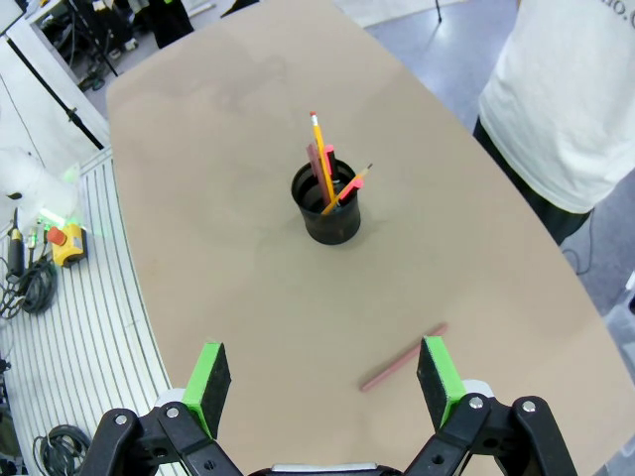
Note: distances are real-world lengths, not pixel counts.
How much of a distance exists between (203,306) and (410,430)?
33.7cm

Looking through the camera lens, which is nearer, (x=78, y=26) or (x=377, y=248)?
(x=377, y=248)

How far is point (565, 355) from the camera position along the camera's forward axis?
40.4 centimetres

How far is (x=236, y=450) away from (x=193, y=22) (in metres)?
3.040

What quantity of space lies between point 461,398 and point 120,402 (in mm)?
726

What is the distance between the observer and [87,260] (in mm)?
741

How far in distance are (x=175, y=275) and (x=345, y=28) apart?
2.053ft

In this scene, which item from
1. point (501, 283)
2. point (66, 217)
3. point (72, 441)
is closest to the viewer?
point (501, 283)

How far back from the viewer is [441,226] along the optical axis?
502 millimetres

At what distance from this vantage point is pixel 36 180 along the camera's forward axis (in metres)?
0.661

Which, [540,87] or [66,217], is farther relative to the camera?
[66,217]

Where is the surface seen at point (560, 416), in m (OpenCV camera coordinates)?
(0.333, 0.233, 0.375)

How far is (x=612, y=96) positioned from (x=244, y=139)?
0.619 metres

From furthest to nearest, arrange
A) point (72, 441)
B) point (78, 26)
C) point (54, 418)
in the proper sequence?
point (78, 26) > point (54, 418) > point (72, 441)

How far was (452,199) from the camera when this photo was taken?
0.514 m

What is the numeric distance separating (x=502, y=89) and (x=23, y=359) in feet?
4.123

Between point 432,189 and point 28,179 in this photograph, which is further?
point 28,179

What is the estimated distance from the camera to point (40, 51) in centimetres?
129.3

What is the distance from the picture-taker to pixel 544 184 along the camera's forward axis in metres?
0.598

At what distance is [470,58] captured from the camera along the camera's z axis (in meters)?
1.864

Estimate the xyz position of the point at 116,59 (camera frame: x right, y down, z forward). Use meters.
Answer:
(-1.694, -1.591, 2.422)

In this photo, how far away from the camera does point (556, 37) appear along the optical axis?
390 millimetres

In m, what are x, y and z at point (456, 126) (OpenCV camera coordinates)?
(0.239, -0.206, 0.561)
